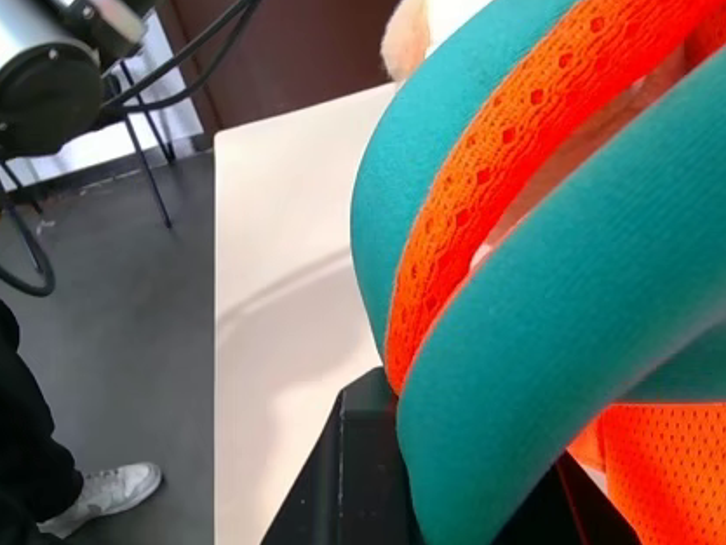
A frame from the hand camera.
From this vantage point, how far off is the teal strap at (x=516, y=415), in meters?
0.055 meters
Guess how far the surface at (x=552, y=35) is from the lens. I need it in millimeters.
63 millimeters
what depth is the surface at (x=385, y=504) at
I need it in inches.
2.4 inches
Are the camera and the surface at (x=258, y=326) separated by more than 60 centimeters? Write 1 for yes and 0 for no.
0
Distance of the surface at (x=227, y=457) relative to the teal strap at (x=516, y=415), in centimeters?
32.9 centimeters
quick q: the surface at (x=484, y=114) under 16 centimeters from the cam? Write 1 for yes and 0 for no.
1
